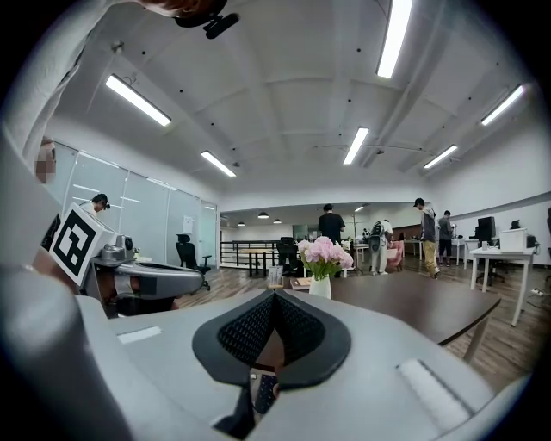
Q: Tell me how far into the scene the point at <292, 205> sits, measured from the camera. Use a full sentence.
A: The range from the camera to the point at <292, 205> is 4.07 m.
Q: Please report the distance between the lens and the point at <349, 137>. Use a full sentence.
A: The scene depth at the point at <349, 137> is 2.73 m.
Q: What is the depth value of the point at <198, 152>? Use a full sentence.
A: The depth of the point at <198, 152> is 3.18 m.
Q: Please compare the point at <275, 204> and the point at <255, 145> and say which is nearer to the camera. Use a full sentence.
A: Depth-wise, of the point at <275, 204> and the point at <255, 145>, the nearer is the point at <255, 145>.
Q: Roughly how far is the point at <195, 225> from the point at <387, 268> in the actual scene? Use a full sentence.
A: The direct distance between the point at <195, 225> and the point at <387, 268> works out to 5.63 m.
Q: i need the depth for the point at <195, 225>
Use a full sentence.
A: Measured from the camera, the point at <195, 225> is 3.52 m away.
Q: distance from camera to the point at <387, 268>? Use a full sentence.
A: From the viewpoint of this photo, the point at <387, 268> is 2.83 m away.
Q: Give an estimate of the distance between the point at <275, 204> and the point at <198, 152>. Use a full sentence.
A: As the crow flies, the point at <275, 204> to the point at <198, 152> is 2.87 m.
